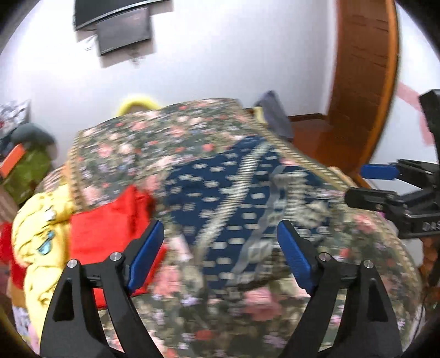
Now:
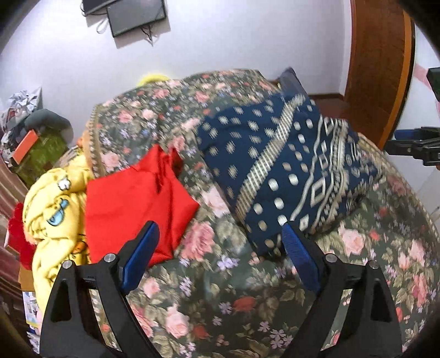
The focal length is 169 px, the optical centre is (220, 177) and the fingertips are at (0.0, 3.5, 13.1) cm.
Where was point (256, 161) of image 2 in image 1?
[210, 224]
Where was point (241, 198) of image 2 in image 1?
[198, 254]
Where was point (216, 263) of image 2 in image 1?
[183, 300]
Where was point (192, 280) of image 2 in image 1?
[164, 312]
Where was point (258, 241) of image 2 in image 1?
[213, 288]
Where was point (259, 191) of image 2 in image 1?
[209, 249]
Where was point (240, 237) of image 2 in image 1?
[201, 281]
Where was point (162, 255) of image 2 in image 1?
[138, 289]
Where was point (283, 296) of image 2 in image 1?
[236, 331]
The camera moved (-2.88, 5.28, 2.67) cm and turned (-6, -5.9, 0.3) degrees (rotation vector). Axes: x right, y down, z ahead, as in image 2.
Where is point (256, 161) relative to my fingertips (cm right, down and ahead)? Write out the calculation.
Same point in image 1: (210, 224)
Lens distortion: small
With the camera's turn undone = (210, 224) rotated by (6, 5.9, -0.3) degrees = (228, 205)
Shift in y = 205 − 161 = 44 px
Pixels from centre = 205 − 177 = 28 px
Depth = (focal length × move down − pixels from centre × move ahead) ÷ shift = (169 × 5.28 − 28 × 2.67) ÷ 44 = (892.32 − 74.76) ÷ 44 = 817.56 ÷ 44 = 18.6 cm
Right of the camera = (x − centre x) × depth ÷ focal length = (256 − 220) × 18.6 ÷ 169 = 4.0 cm
Down from the camera = (y − centre y) × depth ÷ focal length = (161 − 177) × 18.6 ÷ 169 = -1.8 cm
Offset = (right, down, depth) − fingertips = (4.0, -1.8, 18.6) − (0.0, 3.5, 13.1) = (4.0, -5.3, 5.5) cm
Between the fingers? no
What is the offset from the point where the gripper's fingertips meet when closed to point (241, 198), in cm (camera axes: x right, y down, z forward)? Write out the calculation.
Same point in image 1: (198, 254)
Lens distortion: too large to triangulate
Depth by eye ≈ 17.7 cm
Right of the camera = (x − centre x) × depth ÷ focal length = (241 − 220) × 17.7 ÷ 169 = 2.2 cm
Down from the camera = (y − centre y) × depth ÷ focal length = (198 − 177) × 17.7 ÷ 169 = 2.2 cm
Offset = (right, down, depth) − fingertips = (2.2, 2.2, 17.7) − (0.0, 3.5, 13.1) = (2.2, -1.3, 4.6) cm
Between the fingers? no
